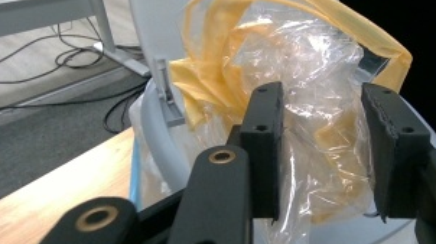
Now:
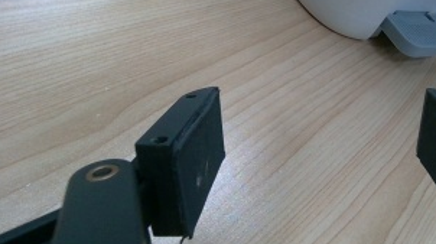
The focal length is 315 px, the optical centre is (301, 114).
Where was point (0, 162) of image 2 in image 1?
out of view
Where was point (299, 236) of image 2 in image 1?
out of view
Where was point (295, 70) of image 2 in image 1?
out of view
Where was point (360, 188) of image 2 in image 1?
out of view
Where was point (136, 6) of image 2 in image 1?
out of view
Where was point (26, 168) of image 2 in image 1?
out of view
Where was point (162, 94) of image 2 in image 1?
out of view
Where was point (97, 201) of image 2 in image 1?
on the gripper
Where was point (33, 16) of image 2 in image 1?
out of view
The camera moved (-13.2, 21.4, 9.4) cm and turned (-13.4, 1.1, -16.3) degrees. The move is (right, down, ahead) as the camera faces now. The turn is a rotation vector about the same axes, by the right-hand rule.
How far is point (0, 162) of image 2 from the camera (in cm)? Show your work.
Match in image 1: out of view, so can't triangulate
Estimated depth ≈ 12.7 cm
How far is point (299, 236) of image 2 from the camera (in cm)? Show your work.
Match in image 1: out of view, so can't triangulate
Estimated depth ≈ 15.0 cm
